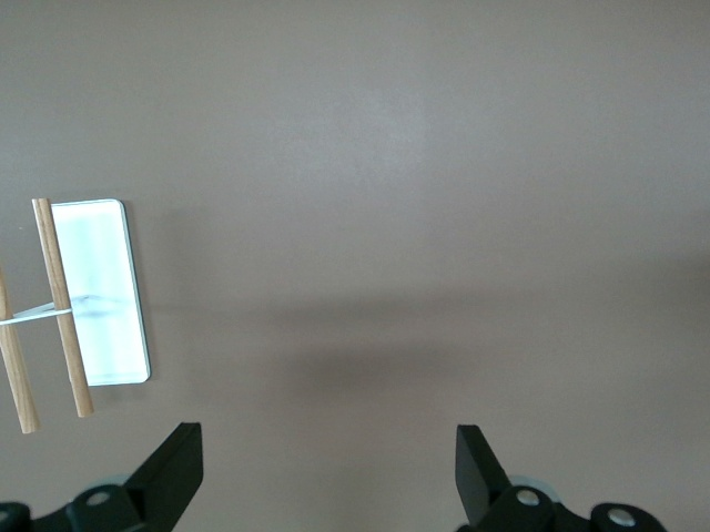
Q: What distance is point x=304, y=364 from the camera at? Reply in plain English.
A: I'd say 56.4 centimeters.
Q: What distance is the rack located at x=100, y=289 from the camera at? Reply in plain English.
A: I'd say 55.4 centimeters.
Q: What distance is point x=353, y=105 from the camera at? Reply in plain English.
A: I'd say 50.9 centimeters.
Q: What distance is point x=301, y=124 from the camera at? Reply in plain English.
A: I'd say 51.4 centimeters.
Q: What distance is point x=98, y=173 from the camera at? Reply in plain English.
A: I'd say 53.2 centimeters.
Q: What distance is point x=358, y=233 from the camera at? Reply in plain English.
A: I'd say 53.3 centimeters.
